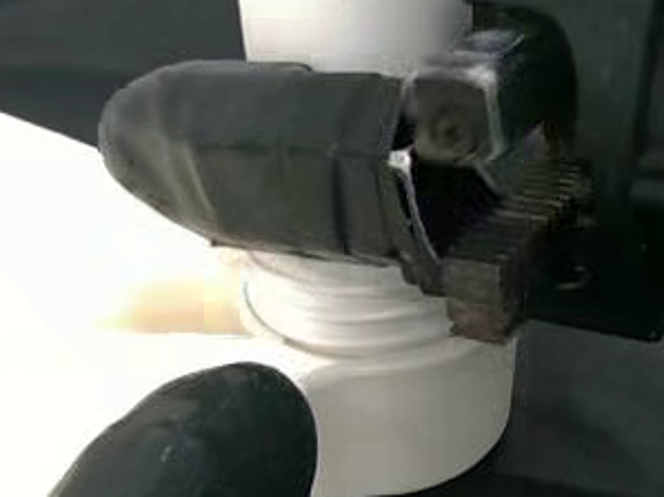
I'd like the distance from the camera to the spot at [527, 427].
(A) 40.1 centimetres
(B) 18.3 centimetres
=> (B)
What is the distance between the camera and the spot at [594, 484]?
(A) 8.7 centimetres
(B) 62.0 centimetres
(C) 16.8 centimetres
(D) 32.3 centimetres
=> (C)
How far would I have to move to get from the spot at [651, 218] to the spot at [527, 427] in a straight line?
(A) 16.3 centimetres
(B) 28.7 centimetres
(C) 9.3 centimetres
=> (C)
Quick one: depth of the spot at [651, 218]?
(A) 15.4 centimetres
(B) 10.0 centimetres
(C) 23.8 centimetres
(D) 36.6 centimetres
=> (B)
